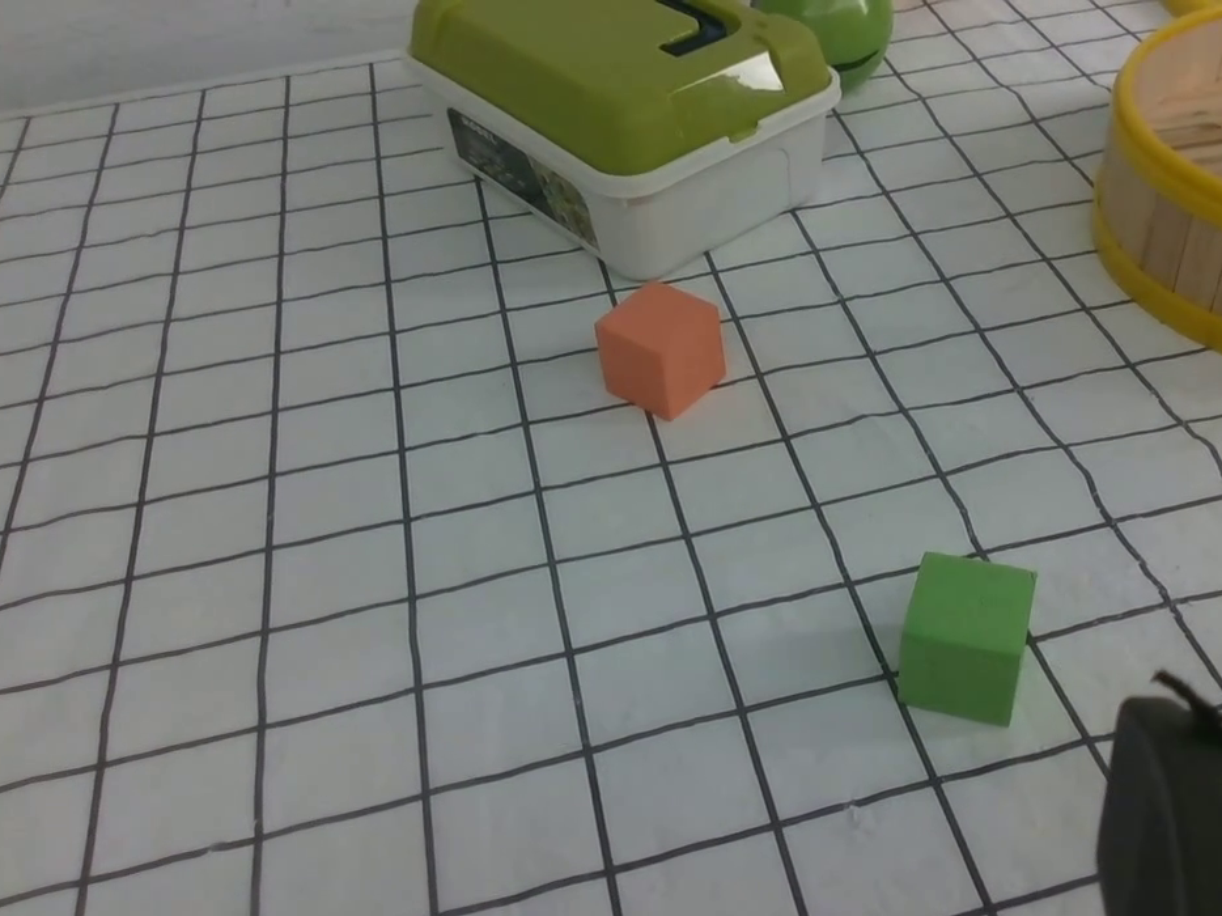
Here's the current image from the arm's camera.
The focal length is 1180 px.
Planning a pinch grasp on the green cube at (972, 597): how wide is it?
(a) 0.03 meters
(b) 0.06 meters
(c) 0.01 meters
(d) 0.02 meters
a
Could you estimate how far the green cube at (972, 597) is from the camera?
(a) 0.35 meters
(b) 0.20 meters
a
